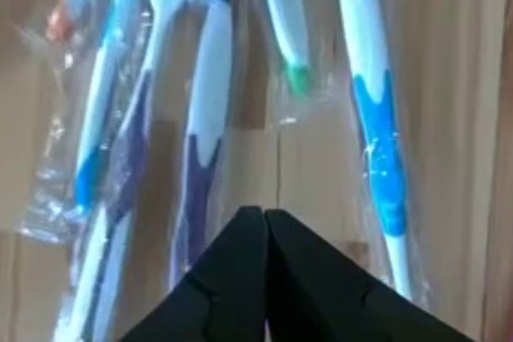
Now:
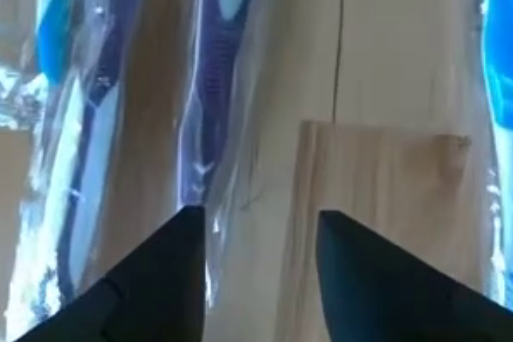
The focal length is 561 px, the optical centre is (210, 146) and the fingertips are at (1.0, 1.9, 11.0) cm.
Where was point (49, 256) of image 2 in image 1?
[78, 329]
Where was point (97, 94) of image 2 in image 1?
[117, 217]
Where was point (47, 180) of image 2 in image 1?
[78, 277]
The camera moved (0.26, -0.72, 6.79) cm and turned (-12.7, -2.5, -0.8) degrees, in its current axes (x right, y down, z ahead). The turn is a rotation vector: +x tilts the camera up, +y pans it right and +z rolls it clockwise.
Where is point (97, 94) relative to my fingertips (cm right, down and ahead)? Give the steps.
Same point in image 1: (117, 217)
Lens distortion: small
Corrected for the turn = (117, 217) rotated by (12.7, 2.5, 0.8) degrees = (142, 91)
Parallax in x = 142 - 97 = 45 px
Pixels from centre = 142 - 210 = -68 px
Depth = (focal length × move right - pixels from centre × move ahead) / parallax = (561 × 0.26 - (-68) × 6.79) / 45 = (145.86 - (-461.72)) / 45 = 607.58 / 45 = 13.5 cm
Right of the camera = (x - centre x) × depth / focal length = (97 - 210) × 13.5 / 561 = -2.7 cm
Down from the camera = (y - centre y) × depth / focal length = (94 - 146) × 13.5 / 561 = -1.3 cm
Offset = (right, down, depth) - fingertips = (-2.7, -1.3, 13.5) - (1.0, 1.9, 11.0) = (-3.7, -3.2, 2.5) cm
Between the fingers? no
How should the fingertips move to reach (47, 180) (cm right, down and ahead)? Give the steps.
Same point in image 1: (78, 277)
Lens distortion: small
Corrected for the turn = (78, 277) rotated by (12.7, 2.5, 0.8) degrees = (106, 148)
Parallax in x = 106 - 47 = 59 px
Pixels from centre = 106 - 210 = -104 px
Depth = (focal length × move right - pixels from centre × move ahead) / parallax = (561 × 0.26 - (-104) × 6.79) / 59 = (145.86 - (-706.16)) / 59 = 852.02 / 59 = 14.4 cm
Right of the camera = (x - centre x) × depth / focal length = (47 - 210) × 14.4 / 561 = -4.2 cm
Down from the camera = (y - centre y) × depth / focal length = (180 - 146) × 14.4 / 561 = 0.9 cm
Offset = (right, down, depth) - fingertips = (-4.2, 0.9, 14.4) - (1.0, 1.9, 11.0) = (-5.2, -1.0, 3.4) cm
Between the fingers? no
